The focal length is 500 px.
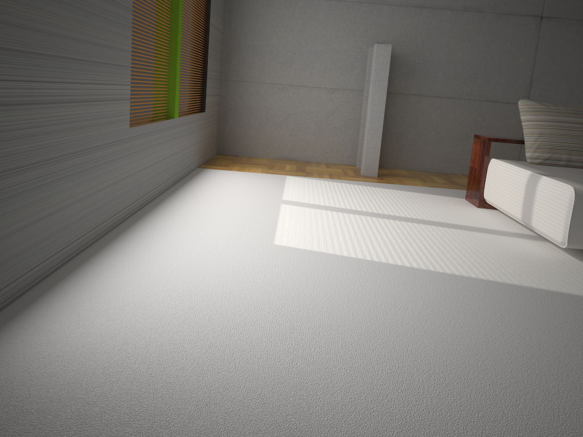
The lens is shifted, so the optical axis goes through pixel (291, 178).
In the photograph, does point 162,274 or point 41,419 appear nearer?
point 41,419

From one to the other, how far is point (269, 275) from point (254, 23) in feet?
16.9

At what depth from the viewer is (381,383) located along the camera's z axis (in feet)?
5.97

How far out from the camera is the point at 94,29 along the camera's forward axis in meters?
2.82

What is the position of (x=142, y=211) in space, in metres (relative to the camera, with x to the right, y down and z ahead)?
(-1.16, 0.26, 3.91)

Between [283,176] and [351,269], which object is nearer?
[351,269]

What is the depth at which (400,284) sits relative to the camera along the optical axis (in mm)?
2812

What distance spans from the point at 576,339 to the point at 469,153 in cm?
538

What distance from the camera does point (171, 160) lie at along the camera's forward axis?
189 inches

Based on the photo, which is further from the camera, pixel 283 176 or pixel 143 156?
pixel 283 176

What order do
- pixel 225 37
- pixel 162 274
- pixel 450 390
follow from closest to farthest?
1. pixel 450 390
2. pixel 162 274
3. pixel 225 37

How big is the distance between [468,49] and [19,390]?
22.8ft

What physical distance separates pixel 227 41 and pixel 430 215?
13.5 ft

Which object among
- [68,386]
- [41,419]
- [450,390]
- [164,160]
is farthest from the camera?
[164,160]

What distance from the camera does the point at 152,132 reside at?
4112 mm

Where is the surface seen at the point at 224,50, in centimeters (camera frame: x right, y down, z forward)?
(-97, -183, 722)

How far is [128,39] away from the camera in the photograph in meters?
3.37

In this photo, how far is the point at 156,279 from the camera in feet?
8.54

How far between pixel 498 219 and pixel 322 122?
3.30 metres

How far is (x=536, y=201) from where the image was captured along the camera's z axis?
154 inches

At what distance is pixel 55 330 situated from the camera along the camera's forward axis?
2.01 metres

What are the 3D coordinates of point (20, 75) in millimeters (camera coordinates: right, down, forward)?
(-1144, -434, 2122)

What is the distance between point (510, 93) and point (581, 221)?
422 centimetres
